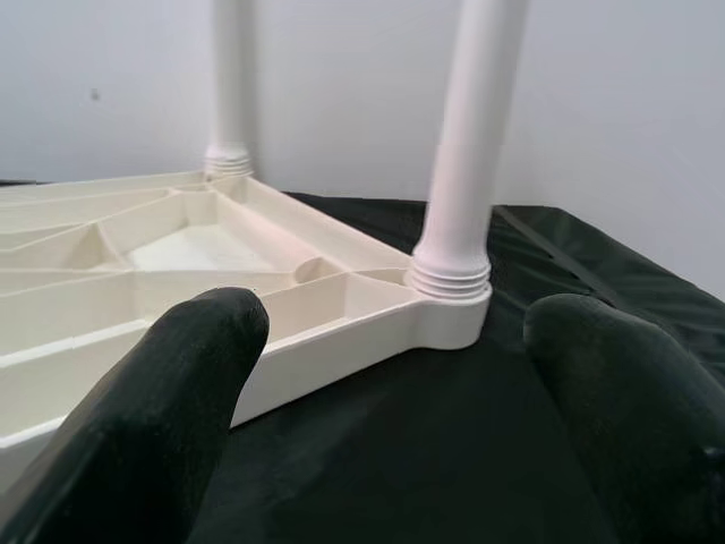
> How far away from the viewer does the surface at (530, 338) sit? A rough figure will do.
~10cm
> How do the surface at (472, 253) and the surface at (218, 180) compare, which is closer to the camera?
The surface at (472, 253)
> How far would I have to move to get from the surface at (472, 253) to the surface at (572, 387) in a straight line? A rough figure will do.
~20cm
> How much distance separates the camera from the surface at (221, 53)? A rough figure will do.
~48cm
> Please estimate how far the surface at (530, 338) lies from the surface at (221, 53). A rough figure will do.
~49cm
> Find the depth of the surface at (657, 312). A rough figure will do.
~35cm
